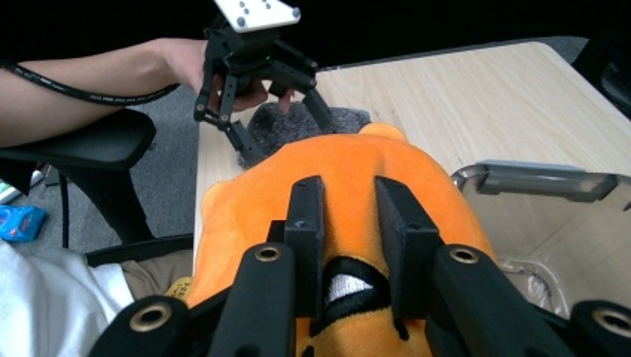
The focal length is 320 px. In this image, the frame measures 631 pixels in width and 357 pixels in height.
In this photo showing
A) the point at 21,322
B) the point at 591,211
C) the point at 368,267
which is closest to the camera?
the point at 368,267

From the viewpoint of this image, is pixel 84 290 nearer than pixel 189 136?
Yes

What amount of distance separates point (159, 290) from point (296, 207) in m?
0.409

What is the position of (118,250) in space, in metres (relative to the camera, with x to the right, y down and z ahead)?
(-0.347, 0.128, 0.566)

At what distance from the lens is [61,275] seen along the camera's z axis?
1.270 ft

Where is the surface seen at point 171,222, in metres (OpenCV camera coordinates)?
(-0.509, 0.156, 1.144)

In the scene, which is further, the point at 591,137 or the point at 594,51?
the point at 594,51

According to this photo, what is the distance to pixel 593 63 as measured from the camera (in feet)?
4.358

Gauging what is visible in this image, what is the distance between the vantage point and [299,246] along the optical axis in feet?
0.238

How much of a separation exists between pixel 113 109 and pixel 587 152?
1.993ft

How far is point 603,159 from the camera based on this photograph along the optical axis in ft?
1.356

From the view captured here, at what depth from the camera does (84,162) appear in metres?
0.389

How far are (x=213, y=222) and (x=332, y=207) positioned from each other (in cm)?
5.1

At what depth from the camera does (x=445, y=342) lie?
2.54 inches

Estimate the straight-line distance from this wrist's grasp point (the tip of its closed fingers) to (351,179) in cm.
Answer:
0.8

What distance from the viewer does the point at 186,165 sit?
1.292 metres

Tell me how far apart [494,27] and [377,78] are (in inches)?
37.46

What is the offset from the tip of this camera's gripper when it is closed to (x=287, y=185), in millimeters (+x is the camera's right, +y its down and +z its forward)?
(-19, -4, 3)

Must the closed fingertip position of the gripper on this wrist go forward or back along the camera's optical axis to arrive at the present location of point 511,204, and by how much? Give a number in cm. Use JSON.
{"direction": "forward", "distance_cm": 16.7}

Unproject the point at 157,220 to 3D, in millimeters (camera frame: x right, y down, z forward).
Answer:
(-566, 152, 1152)

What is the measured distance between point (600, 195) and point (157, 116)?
1.562 meters

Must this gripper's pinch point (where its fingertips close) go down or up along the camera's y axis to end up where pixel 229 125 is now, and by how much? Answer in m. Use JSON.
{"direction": "up", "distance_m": 0.054}

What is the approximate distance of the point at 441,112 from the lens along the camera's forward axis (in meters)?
0.475

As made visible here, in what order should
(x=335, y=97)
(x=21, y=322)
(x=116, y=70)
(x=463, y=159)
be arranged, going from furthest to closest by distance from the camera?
(x=335, y=97) > (x=463, y=159) > (x=116, y=70) > (x=21, y=322)

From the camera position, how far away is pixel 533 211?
28.4 centimetres
